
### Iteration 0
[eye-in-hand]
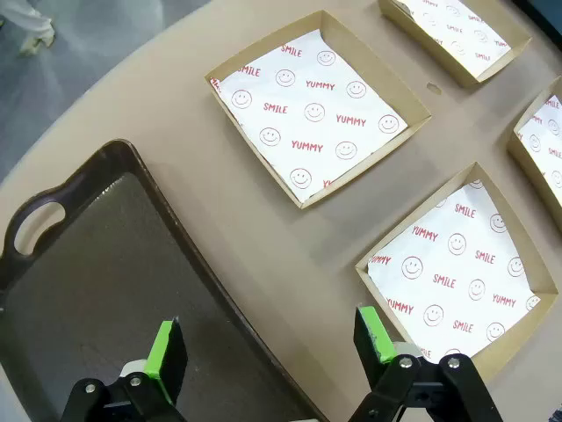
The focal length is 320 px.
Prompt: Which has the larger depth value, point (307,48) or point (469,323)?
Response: point (307,48)

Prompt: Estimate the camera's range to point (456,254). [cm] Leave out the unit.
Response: 23.5

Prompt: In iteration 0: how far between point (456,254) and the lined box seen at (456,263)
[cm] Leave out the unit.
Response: 0.8


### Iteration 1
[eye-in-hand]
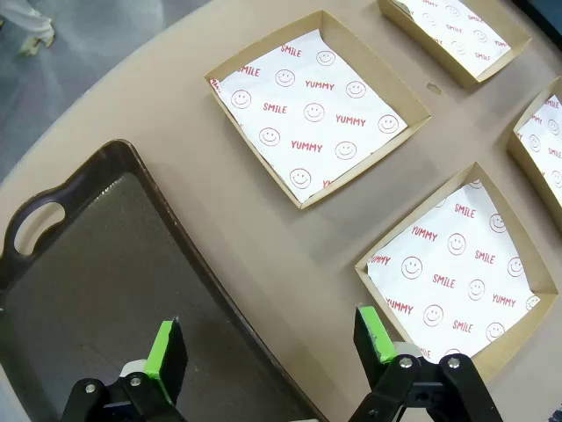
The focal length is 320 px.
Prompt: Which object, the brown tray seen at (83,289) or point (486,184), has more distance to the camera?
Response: brown tray seen at (83,289)

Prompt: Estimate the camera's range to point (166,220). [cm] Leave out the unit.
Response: 25.9

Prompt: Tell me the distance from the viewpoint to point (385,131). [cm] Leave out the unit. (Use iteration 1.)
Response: 25.8

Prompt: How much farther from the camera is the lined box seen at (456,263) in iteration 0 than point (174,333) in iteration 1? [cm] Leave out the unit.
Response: 11.7


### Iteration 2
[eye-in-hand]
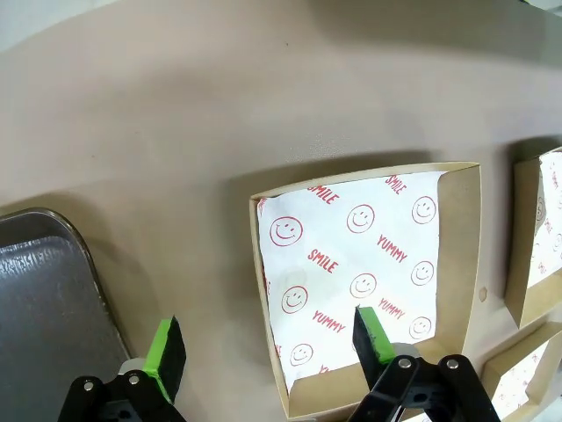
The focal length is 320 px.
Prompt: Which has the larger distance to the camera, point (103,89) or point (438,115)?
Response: point (438,115)

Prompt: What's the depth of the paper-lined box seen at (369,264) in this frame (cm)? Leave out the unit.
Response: 19.3


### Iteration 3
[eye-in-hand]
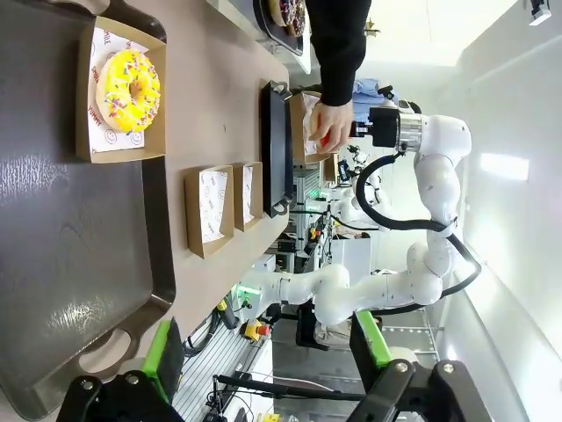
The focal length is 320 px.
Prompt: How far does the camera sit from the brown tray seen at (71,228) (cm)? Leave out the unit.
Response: 27.4

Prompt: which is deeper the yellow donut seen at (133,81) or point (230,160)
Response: point (230,160)

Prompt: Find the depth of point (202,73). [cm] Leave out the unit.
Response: 51.7


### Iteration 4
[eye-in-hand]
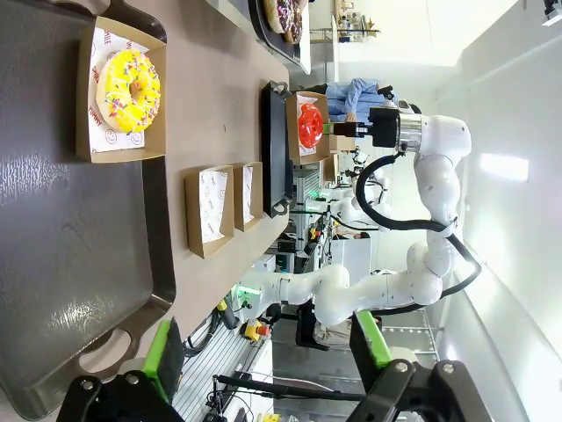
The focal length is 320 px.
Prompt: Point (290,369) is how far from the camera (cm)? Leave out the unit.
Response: 432.8

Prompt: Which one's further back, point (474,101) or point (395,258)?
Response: point (395,258)

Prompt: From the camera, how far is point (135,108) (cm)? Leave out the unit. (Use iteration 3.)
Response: 30.3


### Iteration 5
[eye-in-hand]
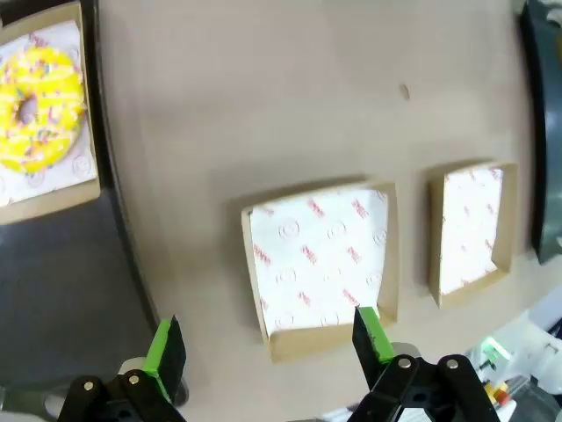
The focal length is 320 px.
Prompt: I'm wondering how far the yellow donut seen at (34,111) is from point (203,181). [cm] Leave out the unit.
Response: 14.8

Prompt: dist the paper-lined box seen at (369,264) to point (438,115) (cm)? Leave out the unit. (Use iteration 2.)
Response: 10.7

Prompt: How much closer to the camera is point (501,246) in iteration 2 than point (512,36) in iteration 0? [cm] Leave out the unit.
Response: 4.8

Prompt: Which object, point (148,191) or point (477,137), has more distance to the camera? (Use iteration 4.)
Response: point (477,137)

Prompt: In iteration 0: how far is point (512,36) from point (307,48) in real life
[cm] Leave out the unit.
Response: 26.5

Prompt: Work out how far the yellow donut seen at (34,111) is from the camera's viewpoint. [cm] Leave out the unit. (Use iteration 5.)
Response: 17.8

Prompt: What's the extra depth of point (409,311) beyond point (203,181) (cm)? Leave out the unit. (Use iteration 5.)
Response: 8.6

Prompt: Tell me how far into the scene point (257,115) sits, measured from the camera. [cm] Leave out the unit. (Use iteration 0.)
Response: 26.6

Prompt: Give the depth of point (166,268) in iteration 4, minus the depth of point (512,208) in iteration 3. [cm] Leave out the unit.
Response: -211.5

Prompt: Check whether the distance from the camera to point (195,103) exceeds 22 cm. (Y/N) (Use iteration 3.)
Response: Y.

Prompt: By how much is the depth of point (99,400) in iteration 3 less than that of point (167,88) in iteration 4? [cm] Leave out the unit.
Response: 34.9

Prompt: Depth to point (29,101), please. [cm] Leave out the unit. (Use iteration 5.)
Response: 17.4

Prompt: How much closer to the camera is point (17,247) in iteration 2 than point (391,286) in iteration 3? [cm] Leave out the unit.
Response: 74.0

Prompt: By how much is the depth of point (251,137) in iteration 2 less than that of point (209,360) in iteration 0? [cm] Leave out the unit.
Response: 7.1

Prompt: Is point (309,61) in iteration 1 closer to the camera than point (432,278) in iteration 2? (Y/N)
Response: N.

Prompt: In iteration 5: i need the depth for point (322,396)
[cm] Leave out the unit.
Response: 33.2

